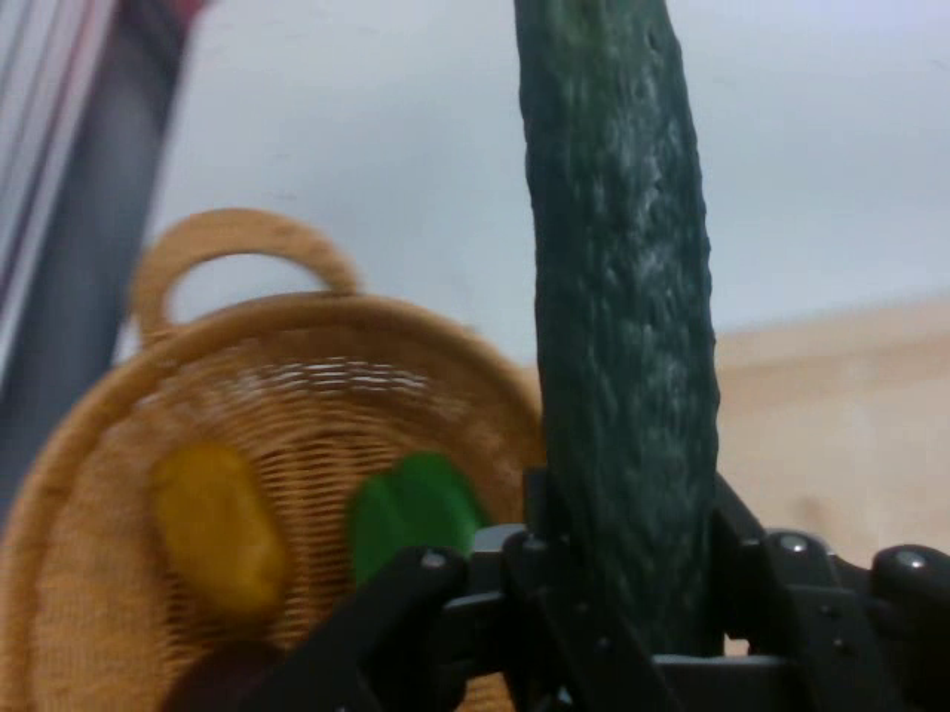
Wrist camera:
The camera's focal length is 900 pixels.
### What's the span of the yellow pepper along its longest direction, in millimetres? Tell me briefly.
Based on the photo, the length of the yellow pepper is estimated at 86 mm.

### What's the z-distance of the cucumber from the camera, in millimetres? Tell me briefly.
From where the picture was taken, the cucumber is about 140 mm away.

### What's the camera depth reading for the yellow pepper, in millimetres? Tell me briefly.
The yellow pepper sits 396 mm from the camera.

